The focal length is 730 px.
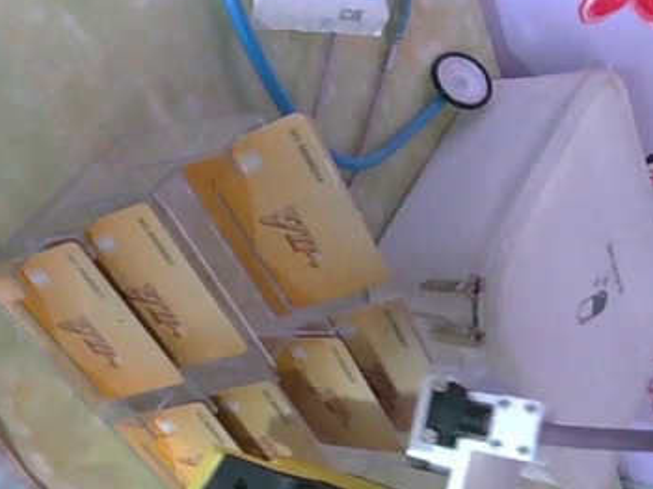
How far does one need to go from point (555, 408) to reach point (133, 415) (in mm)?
297

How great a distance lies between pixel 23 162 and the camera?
1.031 ft

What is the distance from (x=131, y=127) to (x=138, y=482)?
18.3 cm

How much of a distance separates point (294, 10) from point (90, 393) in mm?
229

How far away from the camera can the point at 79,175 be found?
0.334 metres

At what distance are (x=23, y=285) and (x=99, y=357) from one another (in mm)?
50

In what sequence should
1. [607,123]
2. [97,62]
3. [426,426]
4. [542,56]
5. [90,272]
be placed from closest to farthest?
[426,426] → [90,272] → [97,62] → [607,123] → [542,56]

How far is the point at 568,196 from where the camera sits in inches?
19.27

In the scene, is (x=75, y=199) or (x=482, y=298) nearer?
(x=75, y=199)

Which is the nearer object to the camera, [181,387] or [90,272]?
[90,272]

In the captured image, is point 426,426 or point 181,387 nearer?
point 426,426

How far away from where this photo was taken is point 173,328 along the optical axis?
31.9 centimetres

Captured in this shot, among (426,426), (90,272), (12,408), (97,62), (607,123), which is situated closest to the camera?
(426,426)

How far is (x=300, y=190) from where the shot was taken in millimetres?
297

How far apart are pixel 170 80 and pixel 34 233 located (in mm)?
111

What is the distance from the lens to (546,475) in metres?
0.526

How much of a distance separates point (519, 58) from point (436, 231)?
0.214 m

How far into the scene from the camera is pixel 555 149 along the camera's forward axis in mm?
481

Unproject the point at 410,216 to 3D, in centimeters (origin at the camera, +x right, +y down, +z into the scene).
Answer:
(5.3, -1.7, 49.3)

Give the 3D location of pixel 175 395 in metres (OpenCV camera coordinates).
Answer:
(-0.071, 0.070, 0.333)

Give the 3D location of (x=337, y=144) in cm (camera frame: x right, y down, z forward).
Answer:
(0.5, -6.1, 46.3)

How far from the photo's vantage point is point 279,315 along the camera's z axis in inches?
13.21

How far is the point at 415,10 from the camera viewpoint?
514mm
